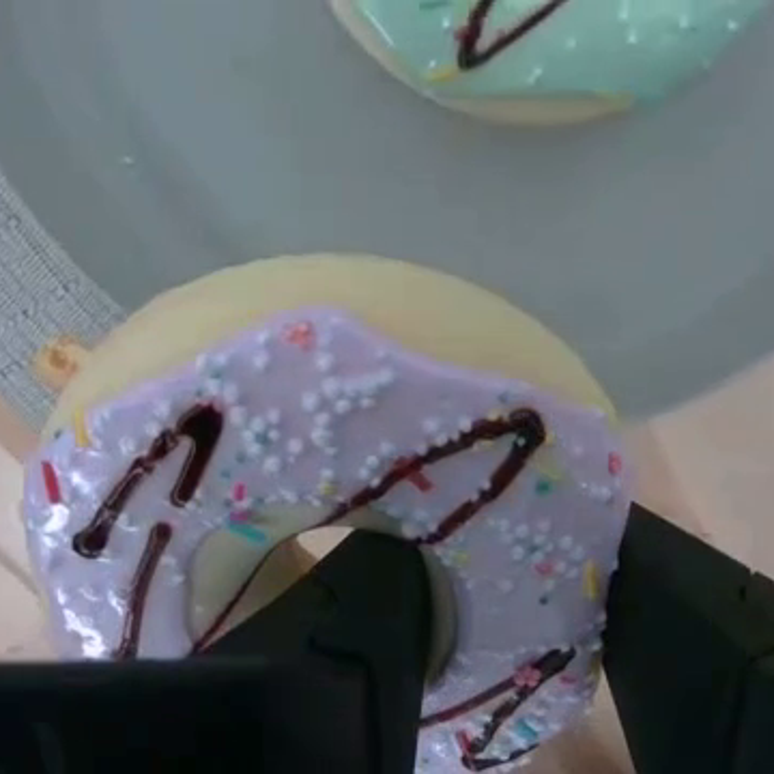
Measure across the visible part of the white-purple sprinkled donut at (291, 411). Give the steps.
Actual span ≈ 6.7 cm
Edges: (60, 403), (607, 579)
Span in the image = √((607 - 60)² + (579 - 403)²) = 575 px
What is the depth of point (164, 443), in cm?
7.4
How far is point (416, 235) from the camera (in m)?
0.158
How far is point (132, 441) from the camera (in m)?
0.074
